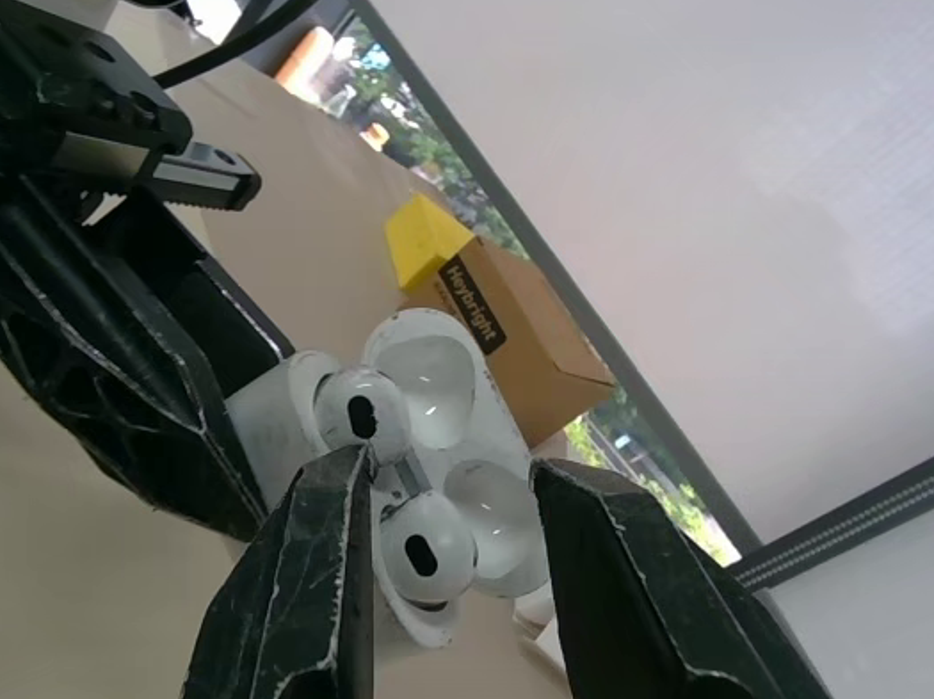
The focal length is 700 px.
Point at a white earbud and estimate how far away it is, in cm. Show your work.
Pixel: (360, 404)
Opposite edges: (315, 396), (410, 428)
Span in the image = √((410 − 315)² + (428 − 396)²) = 100 px
True span ≈ 1.7 cm
Depth = focal length × true span / span in the image = 700 × 1.7 / 100 = 11.9 cm
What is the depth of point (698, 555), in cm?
7.0
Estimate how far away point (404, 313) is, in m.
0.137
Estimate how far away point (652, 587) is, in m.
0.066
